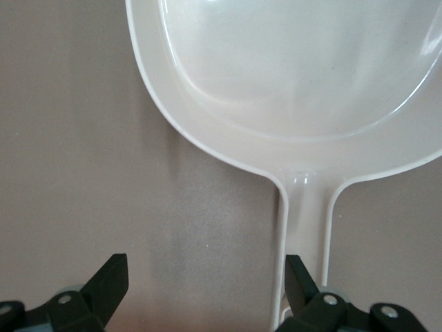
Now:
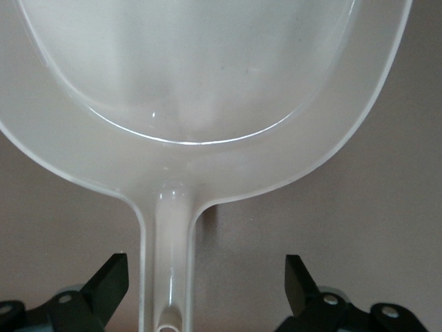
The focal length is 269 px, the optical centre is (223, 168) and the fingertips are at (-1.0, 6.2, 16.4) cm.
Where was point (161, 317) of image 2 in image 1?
[281, 303]
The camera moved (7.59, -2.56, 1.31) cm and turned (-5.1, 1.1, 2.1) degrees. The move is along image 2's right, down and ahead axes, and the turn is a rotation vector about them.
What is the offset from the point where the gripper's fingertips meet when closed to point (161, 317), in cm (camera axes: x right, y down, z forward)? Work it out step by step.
In image 1: (281, 303)
Lens distortion: small
Corrected for the turn = (281, 303) rotated by (5.1, -1.1, -2.1) degrees = (278, 272)
Disparity in x = 278 − 161 = 117 px
Pixels from centre = 278 − 223 = 55 px
Depth = (focal length × move right − pixels from centre × move ahead) ÷ disparity = (269 × 7.59 − 55 × 1.31) ÷ 117 = (2041.71 − 72.05) ÷ 117 = 1969.66 ÷ 117 = 16.8 cm
Right of the camera = (x − centre x) × depth ÷ focal length = (161 − 223) × 16.8 ÷ 269 = -3.9 cm
Down from the camera = (y − centre y) × depth ÷ focal length = (317 − 168) × 16.8 ÷ 269 = 9.3 cm
Offset = (right, down, depth) − fingertips = (-3.9, 9.3, 16.8) − (-1.0, 6.2, 16.4) = (-2.9, 3.1, 0.4) cm
Between the fingers? no
